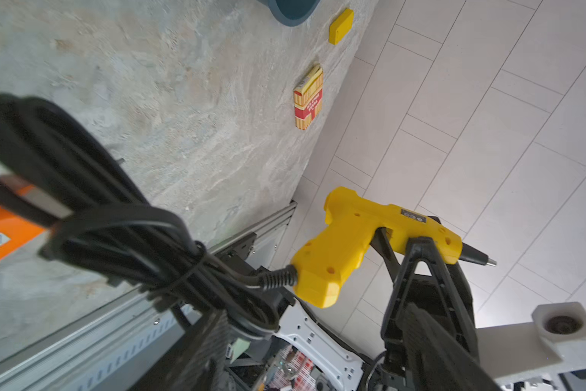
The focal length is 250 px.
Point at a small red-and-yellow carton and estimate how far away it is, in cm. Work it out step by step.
Position in the image: (307, 92)
Edges: (306, 128), (309, 71)
Apparent size = sqrt((309 - 306)^2 + (128 - 71)^2) = 57 px
Actual size ≈ 10.6 cm
Depth = focal length * actual size / apparent size = 250 * 10.6 / 57 = 46.5 cm
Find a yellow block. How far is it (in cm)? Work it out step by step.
Position in the image: (340, 27)
Edges: (329, 39), (353, 12)
Apparent size = sqrt((353 - 329)^2 + (39 - 12)^2) = 36 px
Actual size ≈ 6.6 cm
Depth = focal length * actual size / apparent size = 250 * 6.6 / 36 = 45.8 cm
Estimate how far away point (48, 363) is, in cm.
25.5
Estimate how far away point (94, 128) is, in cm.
19.1
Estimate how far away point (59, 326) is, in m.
0.248
